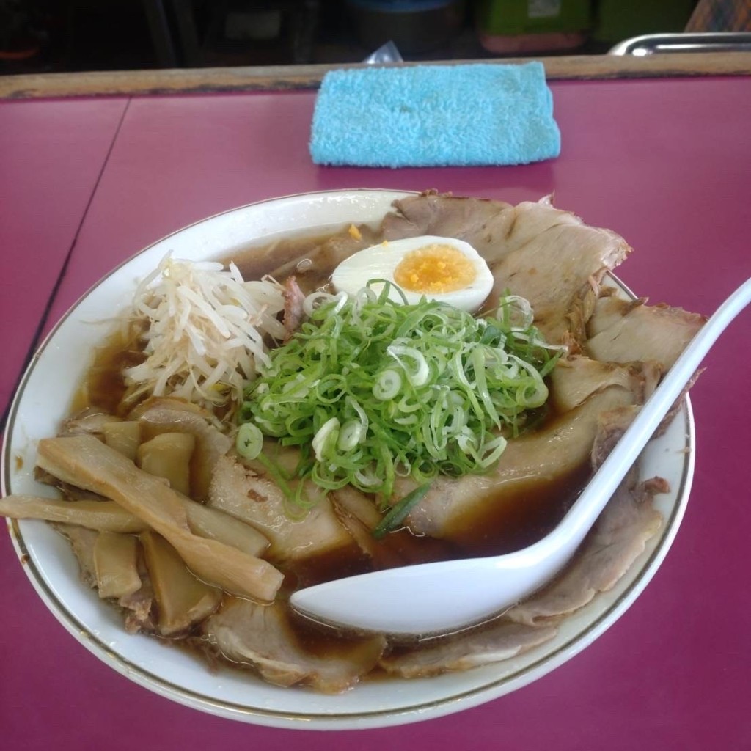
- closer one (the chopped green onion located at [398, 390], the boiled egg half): The chopped green onion.
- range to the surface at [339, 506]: 29.6 centimeters.
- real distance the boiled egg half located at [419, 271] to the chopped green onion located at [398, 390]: 7.0 centimeters.
